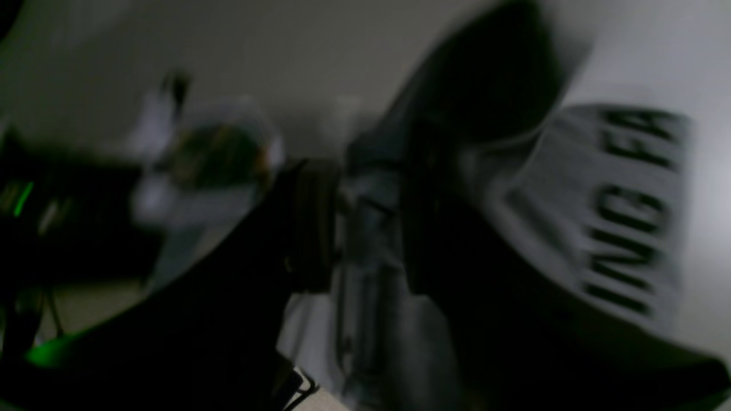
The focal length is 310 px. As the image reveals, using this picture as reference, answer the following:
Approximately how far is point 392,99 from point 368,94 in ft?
0.052

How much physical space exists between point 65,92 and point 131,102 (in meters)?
0.049

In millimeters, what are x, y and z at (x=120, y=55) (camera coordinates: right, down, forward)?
(-167, -102, 210)

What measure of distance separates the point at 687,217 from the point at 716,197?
0.115 feet

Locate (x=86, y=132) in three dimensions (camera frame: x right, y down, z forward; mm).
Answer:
(-190, -50, 209)

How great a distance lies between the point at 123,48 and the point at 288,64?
114 millimetres

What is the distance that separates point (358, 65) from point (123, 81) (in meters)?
0.159

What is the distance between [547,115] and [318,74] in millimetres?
143

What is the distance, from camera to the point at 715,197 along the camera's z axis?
19.5 centimetres

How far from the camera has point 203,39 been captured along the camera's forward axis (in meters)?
0.207

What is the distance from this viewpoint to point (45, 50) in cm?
21.2

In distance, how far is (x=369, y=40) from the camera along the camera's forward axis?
0.203 meters

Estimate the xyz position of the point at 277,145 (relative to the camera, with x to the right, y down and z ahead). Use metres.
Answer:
(-0.057, -0.038, 0.199)

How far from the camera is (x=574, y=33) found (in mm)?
195

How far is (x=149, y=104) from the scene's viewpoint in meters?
0.208

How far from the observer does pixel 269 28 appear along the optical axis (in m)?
0.206

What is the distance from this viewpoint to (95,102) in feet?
0.688

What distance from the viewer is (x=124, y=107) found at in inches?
8.21
